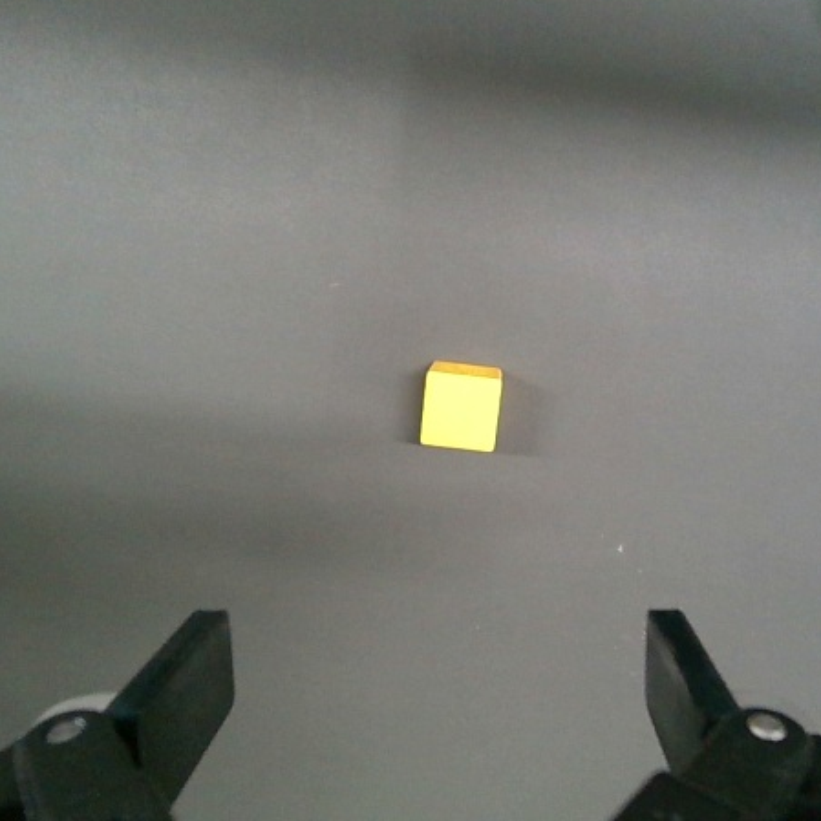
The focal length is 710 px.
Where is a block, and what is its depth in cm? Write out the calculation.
Pixel: (463, 392)
Edge pixels: (457, 447), (466, 365)
Span in the image = √((466 − 457)² + (447 − 365)²) = 82 px
Real span ≈ 5.5 cm
Depth = focal length × real span / span in the image = 710 × 5.5 / 82 = 47.6 cm
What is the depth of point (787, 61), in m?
0.47
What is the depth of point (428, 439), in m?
0.47
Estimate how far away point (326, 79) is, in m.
0.48
